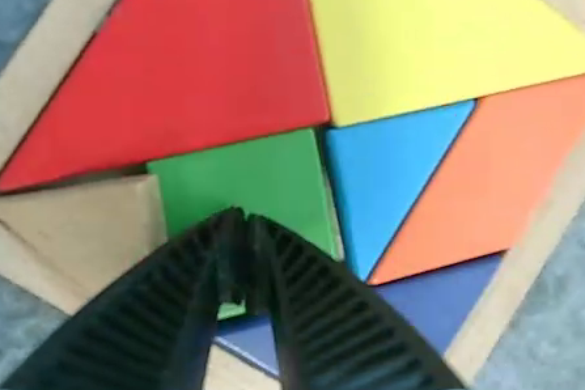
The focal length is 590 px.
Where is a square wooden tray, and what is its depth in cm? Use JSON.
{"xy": [47, 53], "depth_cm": 11.6}
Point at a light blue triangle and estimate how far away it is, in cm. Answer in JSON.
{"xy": [393, 176], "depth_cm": 12.6}
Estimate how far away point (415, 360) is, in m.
0.09
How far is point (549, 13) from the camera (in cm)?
13.2
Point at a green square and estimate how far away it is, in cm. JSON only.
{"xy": [244, 176], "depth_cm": 12.2}
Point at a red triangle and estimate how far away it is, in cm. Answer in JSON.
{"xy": [204, 53], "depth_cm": 11.9}
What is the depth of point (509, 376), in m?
0.14
